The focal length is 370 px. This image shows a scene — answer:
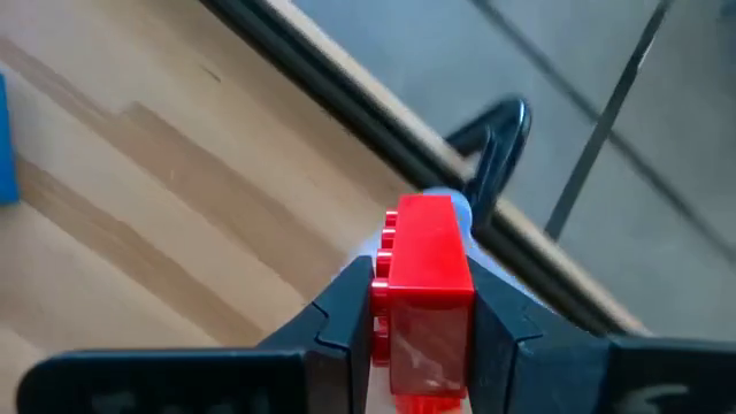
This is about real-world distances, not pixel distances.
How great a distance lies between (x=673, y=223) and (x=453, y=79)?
1.31 meters

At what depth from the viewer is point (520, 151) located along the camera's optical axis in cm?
22.8

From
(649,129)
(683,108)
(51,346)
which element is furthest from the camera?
(683,108)

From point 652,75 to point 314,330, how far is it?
2.57 meters

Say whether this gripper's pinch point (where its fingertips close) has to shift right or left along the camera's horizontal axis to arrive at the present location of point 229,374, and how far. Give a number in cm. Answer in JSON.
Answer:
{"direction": "left", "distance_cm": 2.5}

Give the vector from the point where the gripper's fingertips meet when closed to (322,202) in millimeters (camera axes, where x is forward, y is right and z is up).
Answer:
(116, -42, 22)

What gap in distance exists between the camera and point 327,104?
238 millimetres

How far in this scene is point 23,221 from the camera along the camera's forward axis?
0.17 meters

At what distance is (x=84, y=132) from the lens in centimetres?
18.9

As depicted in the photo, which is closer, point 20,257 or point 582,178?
point 20,257

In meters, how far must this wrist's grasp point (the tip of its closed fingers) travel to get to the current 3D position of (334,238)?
0.12

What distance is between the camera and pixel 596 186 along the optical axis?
1.59m

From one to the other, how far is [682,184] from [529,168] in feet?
3.45

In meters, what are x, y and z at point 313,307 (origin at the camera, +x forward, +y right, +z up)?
(0.074, -0.012, -0.020)

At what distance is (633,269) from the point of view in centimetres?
156.1

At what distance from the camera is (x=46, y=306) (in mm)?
169

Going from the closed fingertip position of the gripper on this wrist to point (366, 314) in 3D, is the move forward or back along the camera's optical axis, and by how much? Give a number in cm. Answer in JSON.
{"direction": "back", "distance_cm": 2.8}

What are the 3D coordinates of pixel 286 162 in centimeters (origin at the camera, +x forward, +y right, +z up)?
(22.3, -5.2, 2.7)

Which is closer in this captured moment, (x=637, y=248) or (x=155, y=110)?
(x=155, y=110)

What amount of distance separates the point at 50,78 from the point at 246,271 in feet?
0.46

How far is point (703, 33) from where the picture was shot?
230.0 cm

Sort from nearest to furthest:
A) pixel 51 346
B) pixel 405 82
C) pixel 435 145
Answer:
pixel 51 346
pixel 435 145
pixel 405 82

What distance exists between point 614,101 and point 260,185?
203.9cm

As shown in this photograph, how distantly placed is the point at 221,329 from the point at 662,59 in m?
2.69

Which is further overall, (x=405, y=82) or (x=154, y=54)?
(x=405, y=82)

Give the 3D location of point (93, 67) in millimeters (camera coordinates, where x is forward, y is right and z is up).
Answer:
(196, -150, 75)

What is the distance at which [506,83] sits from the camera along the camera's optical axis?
1.52m
